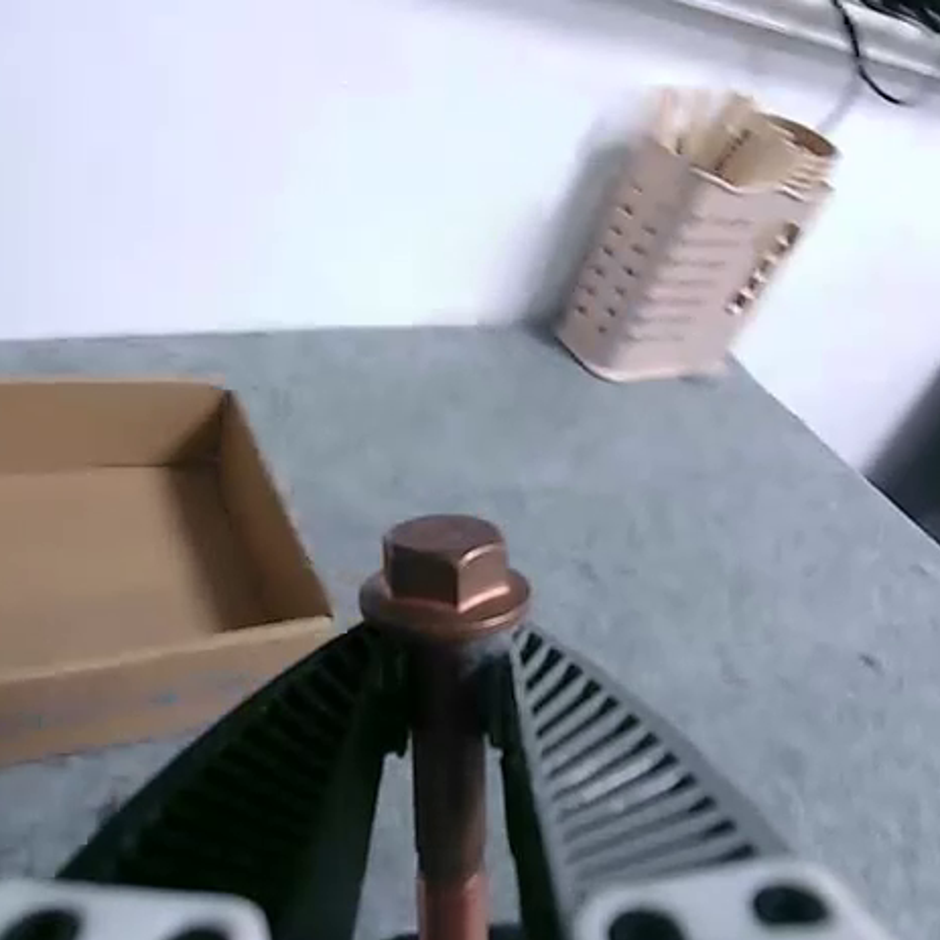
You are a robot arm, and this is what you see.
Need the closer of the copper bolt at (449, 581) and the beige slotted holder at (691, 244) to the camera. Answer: copper bolt
